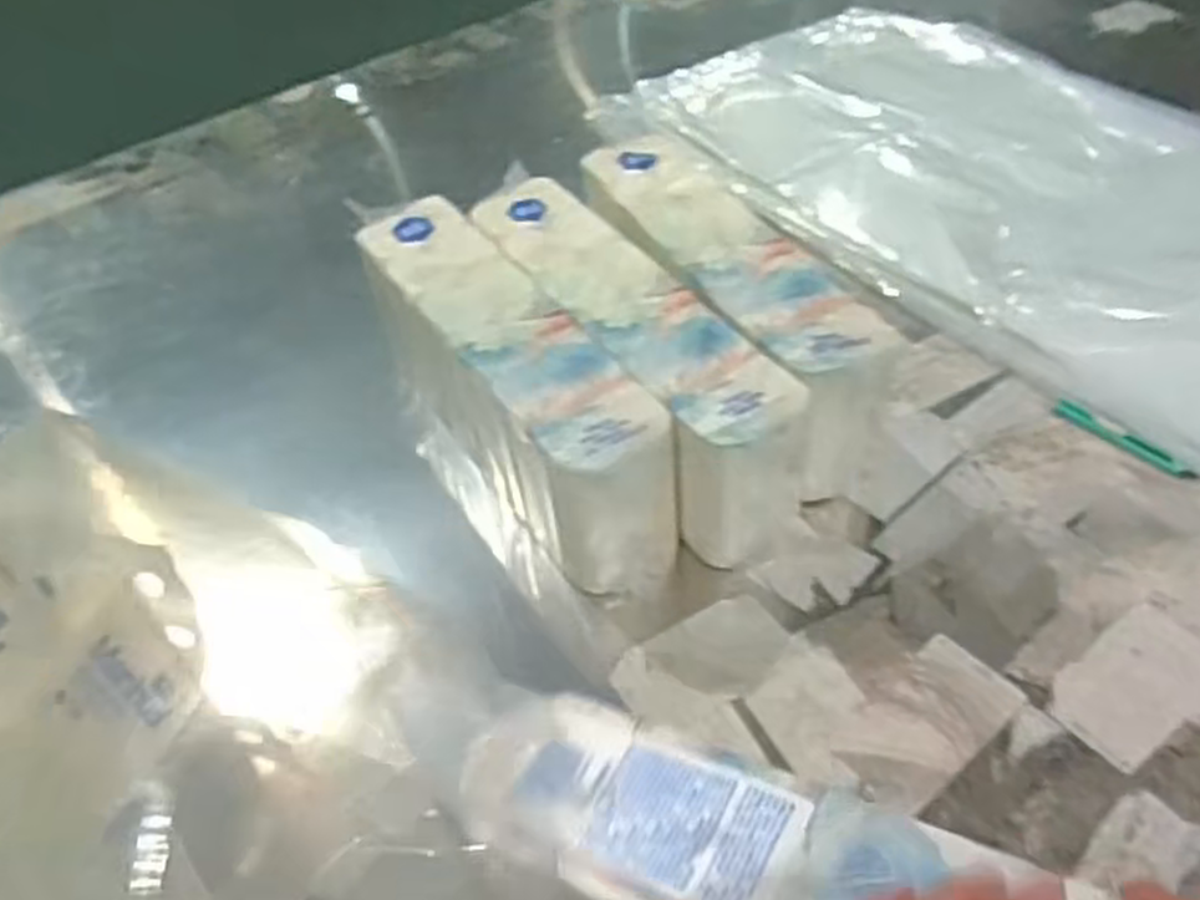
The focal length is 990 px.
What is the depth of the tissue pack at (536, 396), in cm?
82.0
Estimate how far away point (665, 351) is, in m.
0.776
